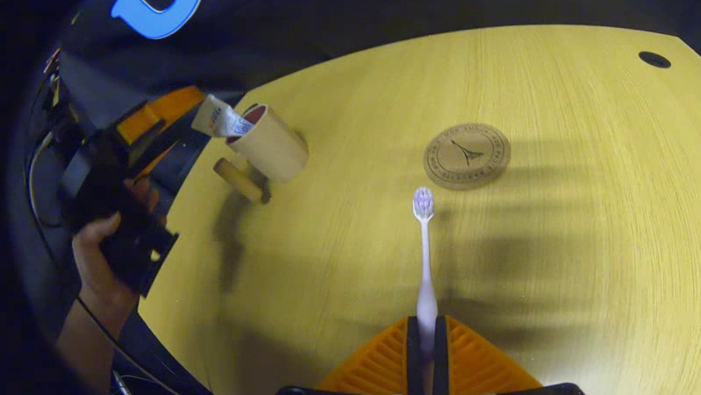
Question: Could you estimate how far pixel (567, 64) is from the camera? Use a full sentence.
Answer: Relative to the camera, pixel (567, 64) sits at a depth of 262 mm.

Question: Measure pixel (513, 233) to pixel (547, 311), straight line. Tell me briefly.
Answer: As the crow flies, pixel (513, 233) to pixel (547, 311) is 81 mm.

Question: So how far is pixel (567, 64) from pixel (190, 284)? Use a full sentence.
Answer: The real-world distance between pixel (567, 64) and pixel (190, 284) is approximately 712 mm.

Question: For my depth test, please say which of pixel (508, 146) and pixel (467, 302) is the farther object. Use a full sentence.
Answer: When pixel (508, 146) and pixel (467, 302) are compared by camera distance, the farther is pixel (508, 146).

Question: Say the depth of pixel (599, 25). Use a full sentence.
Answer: The distance from the camera to pixel (599, 25) comes out to 252 mm.

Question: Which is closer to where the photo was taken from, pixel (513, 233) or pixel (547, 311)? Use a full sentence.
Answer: Looking at pixel (513, 233) and pixel (547, 311), the camera sits closer to pixel (547, 311).

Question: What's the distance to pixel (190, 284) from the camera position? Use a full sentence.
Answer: From where the picture was taken, pixel (190, 284) is about 419 mm away.

